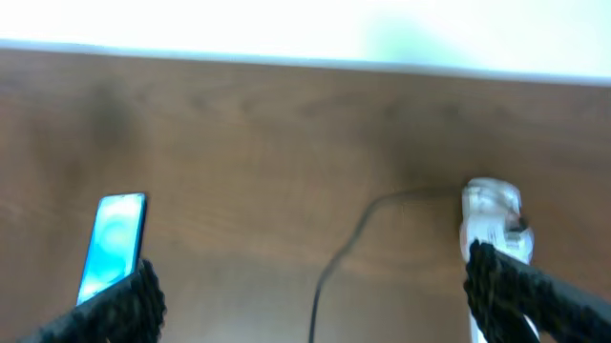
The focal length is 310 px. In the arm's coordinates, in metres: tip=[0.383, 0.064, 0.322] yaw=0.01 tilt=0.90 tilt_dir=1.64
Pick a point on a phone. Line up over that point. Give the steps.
Phone: at (113, 255)
Where the gripper would land: (321, 316)
Gap right in the picture ≈ -0.292 m
Gap up in the picture ≈ 0.075 m
Picture right, in the arm's axes = (cos(yaw), sin(yaw)) = (cos(0.01), sin(0.01)) = (1.000, 0.010)
Picture up, in the arm's axes = (-sin(yaw), cos(yaw)) = (-0.010, 1.000)
Move = gap right × picture right + gap up × picture up = -0.292 × (1.000, 0.010) + 0.075 × (-0.010, 1.000) = (-0.293, 0.072) m
New position = tip + move = (0.383, 0.064) + (-0.293, 0.072) = (0.090, 0.136) m
Length of the move = √((-0.293)² + 0.072²) = 0.302 m
Lined up to begin with (within 0.02 m)? 0.302 ≥ 0.02, so no
